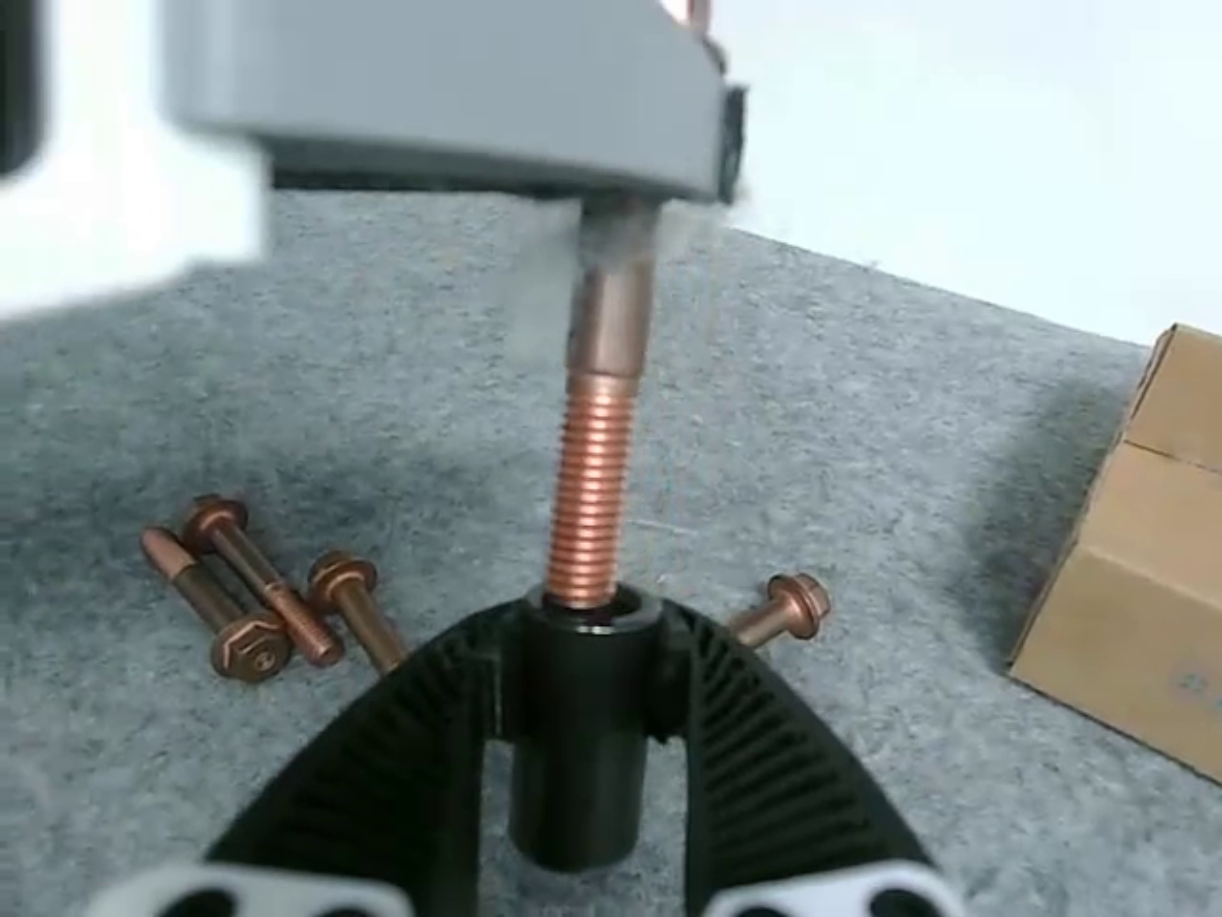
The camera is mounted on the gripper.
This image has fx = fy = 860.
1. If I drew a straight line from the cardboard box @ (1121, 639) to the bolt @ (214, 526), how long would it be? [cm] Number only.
25.6
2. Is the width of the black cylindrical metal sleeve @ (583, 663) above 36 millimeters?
no
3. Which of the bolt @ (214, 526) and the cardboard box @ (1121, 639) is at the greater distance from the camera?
bolt
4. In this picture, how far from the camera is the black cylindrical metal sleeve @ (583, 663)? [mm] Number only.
110
